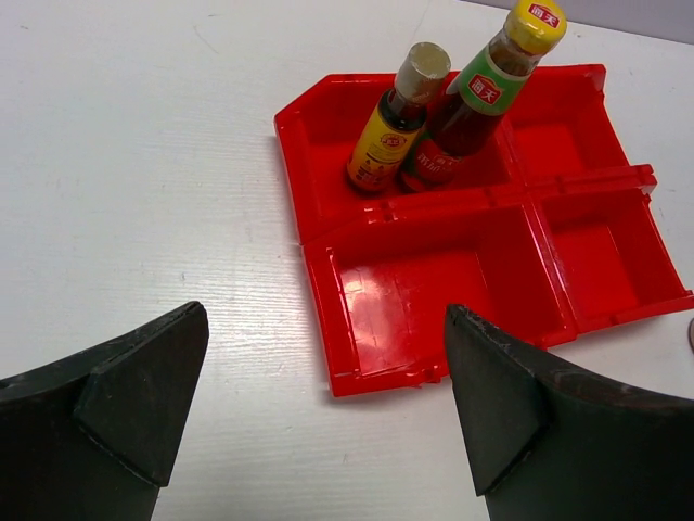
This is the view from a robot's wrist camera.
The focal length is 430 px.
Q1. Depth estimate for the red tray at 434,293, please.
A1. 38.2cm

Q2. Judging by depth only, is the spot at 530,402 nearer to the viewer than the spot at 601,287?
A2. Yes

Q3. What is the direct line distance between the spot at 620,214 and the red tray at 434,293?
A3. 22.0cm

Q4. How far is the spot at 633,340 beyond the spot at 408,401 as seen from the camera?
A4. 6.5cm

Q5. Could you check if the spot at 633,243 is closer to the camera than 100cm?
A5. Yes

Q6. Please report the distance between the lens and the spot at 620,214.
A6. 42.8cm

Q7. How far is the spot at 92,62 from where the picture was taken?
A7. 37.8cm

Q8. The spot at 601,287 to the spot at 633,340, how far?
A8. 5.9cm

